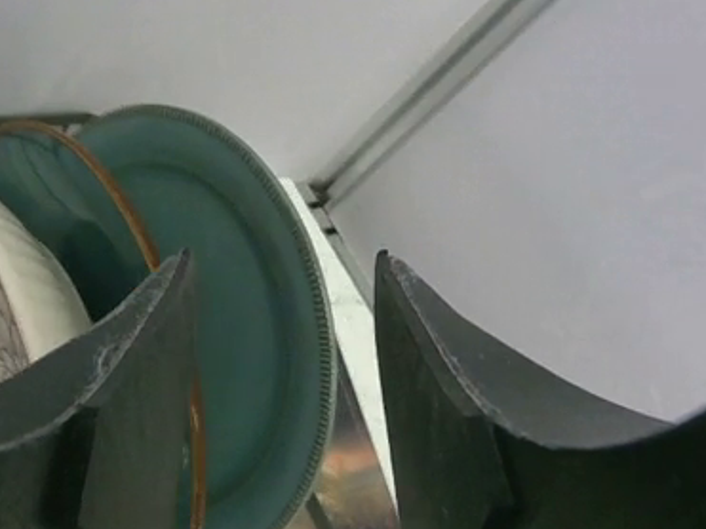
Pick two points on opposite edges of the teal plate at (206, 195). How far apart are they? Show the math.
True size: about 18.4 cm
Edges: (172, 109), (284, 526)
Apparent size = sqrt((284 - 172)^2 + (526 - 109)^2) = 432 px
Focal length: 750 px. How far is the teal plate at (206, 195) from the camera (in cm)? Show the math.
Distance = focal length * true size / apparent size = 750 * 18.4 / 432 = 31.9 cm
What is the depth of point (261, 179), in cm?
31.1
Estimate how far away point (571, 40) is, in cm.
56.4
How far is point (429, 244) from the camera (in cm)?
67.7
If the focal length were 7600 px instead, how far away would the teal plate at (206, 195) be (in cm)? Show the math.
Distance = focal length * true size / apparent size = 7600 * 18.4 / 432 = 323.7 cm
